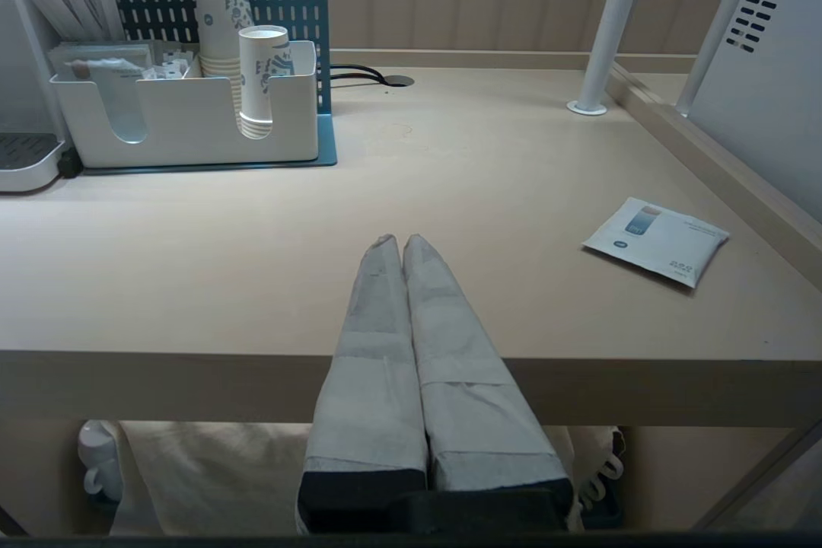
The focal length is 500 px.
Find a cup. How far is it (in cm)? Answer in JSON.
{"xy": [264, 44], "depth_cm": 52.3}
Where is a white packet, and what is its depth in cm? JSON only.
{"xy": [653, 237], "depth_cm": 48.2}
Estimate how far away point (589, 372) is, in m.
0.379
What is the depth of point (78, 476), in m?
0.703
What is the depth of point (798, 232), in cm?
45.6
